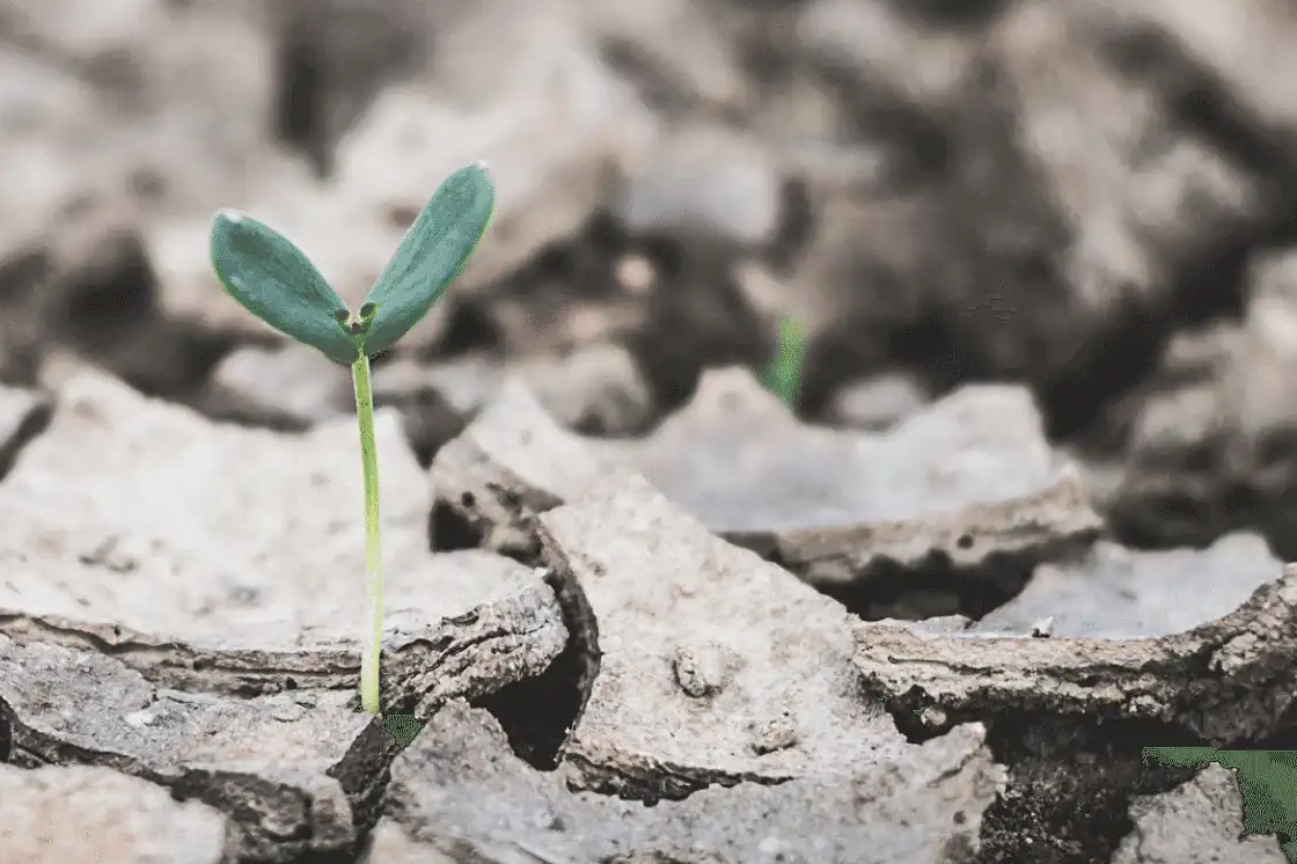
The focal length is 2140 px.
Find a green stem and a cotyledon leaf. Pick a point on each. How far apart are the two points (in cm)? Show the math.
Green stem: pixel (369, 537), depth: about 19.7 cm
Cotyledon leaf: pixel (431, 255), depth: about 19.5 cm
Gap in the image plane: about 2.6 cm
Depth gap = 19.7 - 19.5 = 0.2 cm
Distance = sqrt(gap in the image plane^2 + depth gap^2) = sqrt(2.6^2 + 0.2^2) = 2.6 cm
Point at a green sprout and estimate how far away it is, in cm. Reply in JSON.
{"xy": [361, 327], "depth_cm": 19.4}
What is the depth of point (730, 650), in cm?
20.2
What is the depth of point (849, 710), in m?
0.195
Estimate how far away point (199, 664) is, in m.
0.200
